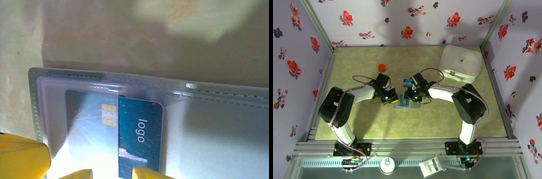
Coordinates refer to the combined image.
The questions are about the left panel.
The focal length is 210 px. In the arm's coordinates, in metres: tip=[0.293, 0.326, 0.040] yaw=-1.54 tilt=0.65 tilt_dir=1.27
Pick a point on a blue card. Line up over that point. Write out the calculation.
Blue card: pixel (139, 122)
Going straight down, the gripper lands at: (129, 164)
Gap right in the image ≈ 0.005 m
Gap up in the image ≈ 0.022 m
Image right, in the arm's axes = (cos(yaw), sin(yaw)) = (cos(-1.54), sin(-1.54)) = (0.031, -1.000)
Image up, in the arm's axes = (-sin(yaw), cos(yaw)) = (1.000, 0.031)
Move = gap right × image right + gap up × image up = 0.005 × (0.031, -1.000) + 0.022 × (1.000, 0.031) = (0.022, -0.004) m
Goal = tip + move = (0.293, 0.326) + (0.022, -0.004) = (0.315, 0.322) m
Distance to move = √(0.022² + (-0.004)²) = 0.022 m
Lined up before moving (within 0.02 m)? 0.022 ≥ 0.02, so no
